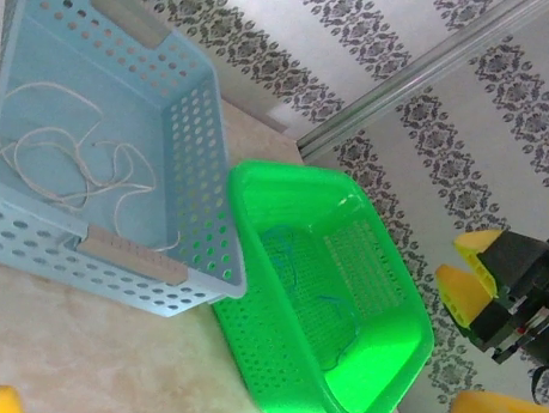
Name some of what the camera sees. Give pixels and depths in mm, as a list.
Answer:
- blue basket [199, 129]: 487 mm

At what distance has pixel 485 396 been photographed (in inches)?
3.43

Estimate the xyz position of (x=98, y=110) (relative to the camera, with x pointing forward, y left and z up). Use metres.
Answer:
(0.453, 0.172, 0.093)

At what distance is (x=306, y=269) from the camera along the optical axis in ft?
2.131

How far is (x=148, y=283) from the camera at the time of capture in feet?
1.090

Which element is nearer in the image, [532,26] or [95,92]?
[95,92]

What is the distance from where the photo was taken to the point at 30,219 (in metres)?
0.252

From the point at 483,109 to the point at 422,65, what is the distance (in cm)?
12.8

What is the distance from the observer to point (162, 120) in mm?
536

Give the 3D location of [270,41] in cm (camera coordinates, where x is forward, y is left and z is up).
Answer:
(70.7, 0.7, 24.0)

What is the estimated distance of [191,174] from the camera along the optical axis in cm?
46.2

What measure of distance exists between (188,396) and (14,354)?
0.148 m

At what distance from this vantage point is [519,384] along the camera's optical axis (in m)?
0.677

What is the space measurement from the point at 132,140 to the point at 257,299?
0.210m

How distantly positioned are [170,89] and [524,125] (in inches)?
21.36

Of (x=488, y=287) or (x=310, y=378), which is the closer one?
(x=310, y=378)

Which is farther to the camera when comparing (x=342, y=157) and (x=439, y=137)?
(x=342, y=157)

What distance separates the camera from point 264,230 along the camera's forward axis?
603 millimetres
